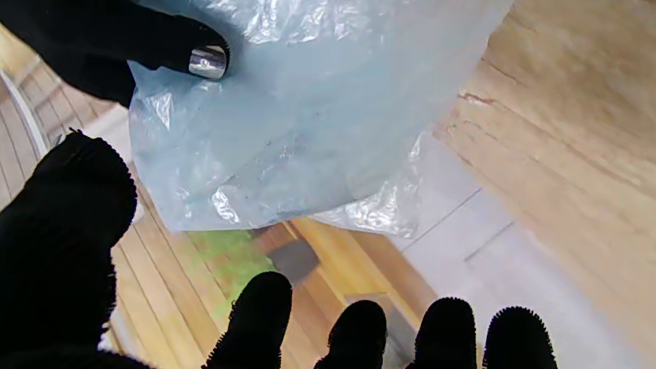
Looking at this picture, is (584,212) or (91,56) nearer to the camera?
(91,56)

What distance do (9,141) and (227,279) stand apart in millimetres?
466

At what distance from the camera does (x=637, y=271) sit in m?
0.318

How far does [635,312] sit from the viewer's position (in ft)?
1.200

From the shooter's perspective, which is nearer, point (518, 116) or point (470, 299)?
point (518, 116)

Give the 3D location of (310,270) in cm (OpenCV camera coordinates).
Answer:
(-2.2, 10.2, 50.6)

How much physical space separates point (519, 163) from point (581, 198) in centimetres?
6.1

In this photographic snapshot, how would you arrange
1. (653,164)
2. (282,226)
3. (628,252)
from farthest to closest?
(282,226) > (628,252) > (653,164)

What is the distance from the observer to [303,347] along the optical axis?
0.474 meters

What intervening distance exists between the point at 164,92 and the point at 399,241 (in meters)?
0.370

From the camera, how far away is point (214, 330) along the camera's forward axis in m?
0.487

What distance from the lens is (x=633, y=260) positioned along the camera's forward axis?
312 millimetres

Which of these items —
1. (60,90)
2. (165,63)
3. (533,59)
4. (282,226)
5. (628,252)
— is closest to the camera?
(165,63)

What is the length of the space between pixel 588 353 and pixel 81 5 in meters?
0.515

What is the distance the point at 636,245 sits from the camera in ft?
0.968

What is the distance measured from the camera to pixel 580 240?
364mm

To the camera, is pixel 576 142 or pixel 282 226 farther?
pixel 282 226

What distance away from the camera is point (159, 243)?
0.538 m

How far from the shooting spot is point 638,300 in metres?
0.347

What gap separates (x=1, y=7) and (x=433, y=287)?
448mm

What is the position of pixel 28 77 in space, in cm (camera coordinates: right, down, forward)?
(-51.2, -18.3, 70.7)

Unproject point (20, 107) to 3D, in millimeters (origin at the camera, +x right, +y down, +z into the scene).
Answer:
(-521, -130, 696)

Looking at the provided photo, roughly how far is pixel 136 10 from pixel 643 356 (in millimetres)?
505
